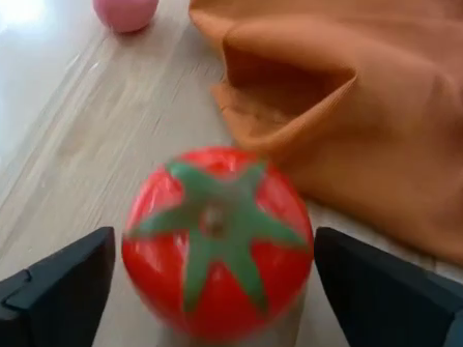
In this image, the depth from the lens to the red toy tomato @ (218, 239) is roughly 0.085 meters.
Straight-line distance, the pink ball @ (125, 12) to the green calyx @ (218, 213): 0.124 meters.
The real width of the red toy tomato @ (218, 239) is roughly 0.051 meters.
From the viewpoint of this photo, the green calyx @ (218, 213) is 0.088 meters away.
